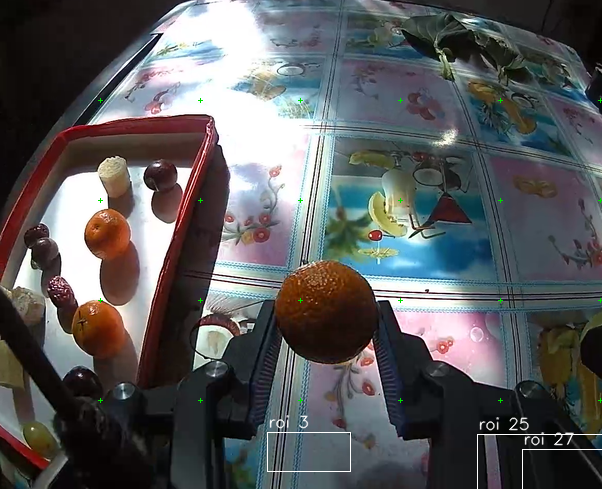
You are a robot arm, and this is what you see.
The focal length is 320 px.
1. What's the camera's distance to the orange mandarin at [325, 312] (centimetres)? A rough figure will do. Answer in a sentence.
Its depth is about 10 cm.
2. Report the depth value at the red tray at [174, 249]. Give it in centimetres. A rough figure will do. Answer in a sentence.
The camera is 19 cm from the red tray at [174, 249].
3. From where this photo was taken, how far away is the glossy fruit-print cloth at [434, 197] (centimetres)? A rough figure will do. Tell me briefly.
Roughly 23 cm from the viewpoint.
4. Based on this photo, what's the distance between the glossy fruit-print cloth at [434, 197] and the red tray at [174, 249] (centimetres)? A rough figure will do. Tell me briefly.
About 19 cm apart.
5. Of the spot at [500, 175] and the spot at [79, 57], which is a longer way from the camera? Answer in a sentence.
The spot at [79, 57] is the farther one.
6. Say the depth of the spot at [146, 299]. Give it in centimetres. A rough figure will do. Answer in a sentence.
I'd say 20 cm.
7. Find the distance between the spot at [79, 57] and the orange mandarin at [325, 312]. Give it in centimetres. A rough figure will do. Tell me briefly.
approx 186 cm
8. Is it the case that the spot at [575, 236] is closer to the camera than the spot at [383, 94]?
Yes
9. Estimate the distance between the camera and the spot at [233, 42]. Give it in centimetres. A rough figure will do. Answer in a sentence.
Its depth is about 38 cm.
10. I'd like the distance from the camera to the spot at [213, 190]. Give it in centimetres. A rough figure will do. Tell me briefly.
About 25 cm.
